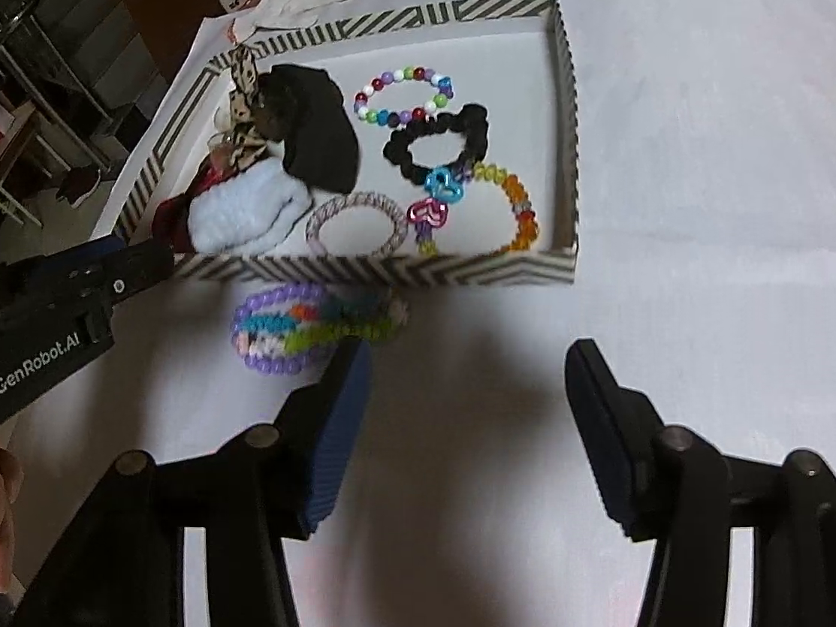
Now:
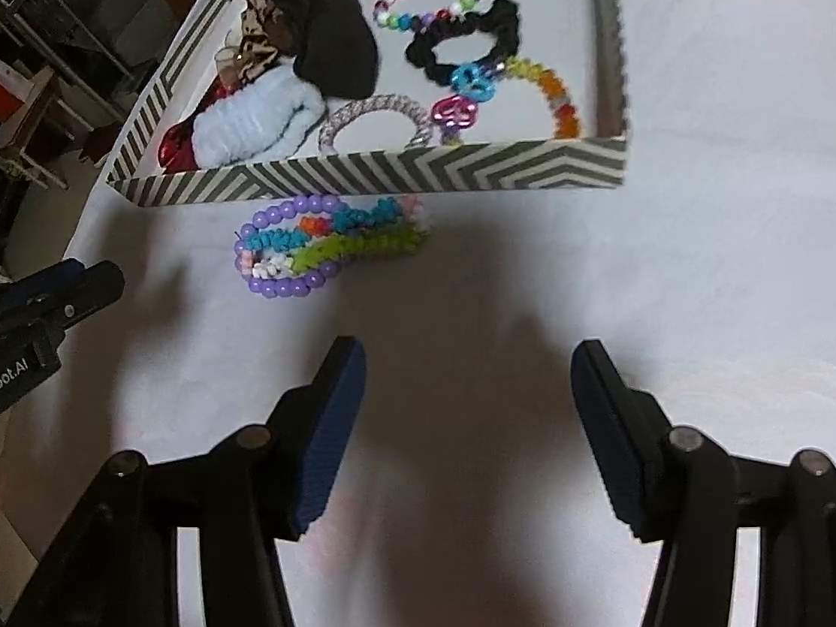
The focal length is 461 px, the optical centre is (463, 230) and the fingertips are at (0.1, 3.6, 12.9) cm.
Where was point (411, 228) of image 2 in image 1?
[390, 319]
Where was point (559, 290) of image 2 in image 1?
[520, 369]
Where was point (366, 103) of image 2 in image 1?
[348, 199]
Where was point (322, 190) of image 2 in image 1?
[310, 280]
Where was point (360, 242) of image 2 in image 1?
[346, 330]
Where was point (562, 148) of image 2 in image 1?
[520, 258]
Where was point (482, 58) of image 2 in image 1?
[453, 162]
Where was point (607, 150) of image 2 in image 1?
[559, 259]
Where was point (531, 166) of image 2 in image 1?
[493, 270]
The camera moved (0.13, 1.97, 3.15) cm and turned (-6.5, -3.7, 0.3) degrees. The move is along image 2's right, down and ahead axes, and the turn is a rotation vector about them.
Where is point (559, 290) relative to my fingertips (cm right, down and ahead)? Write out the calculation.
In image 1: (520, 369)
Lens distortion: too large to triangulate
Depth ≈ 17.9 cm
Right of the camera = (x − centre x) × depth ÷ focal length = (559 − 463) × 17.9 ÷ 461 = 3.7 cm
Down from the camera = (y − centre y) × depth ÷ focal length = (290 − 230) × 17.9 ÷ 461 = 2.3 cm
From the fingertips = (right, down, depth) − fingertips = (3.7, 2.3, 17.9) − (0.1, 3.6, 12.9) = (3.6, -1.3, 5.0) cm
Would closing now pinch that exact spot? no
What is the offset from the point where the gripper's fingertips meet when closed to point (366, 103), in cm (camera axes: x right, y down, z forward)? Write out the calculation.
In image 1: (348, 199)
Lens distortion: too large to triangulate
Depth ≈ 24.5 cm
Right of the camera ≈ -5.4 cm
Down from the camera ≈ -7.0 cm
From the fingertips = (right, down, depth) − fingertips = (-5.4, -7.0, 24.5) − (0.1, 3.6, 12.9) = (-5.5, -10.6, 11.6) cm
Would closing now pinch that exact spot? no
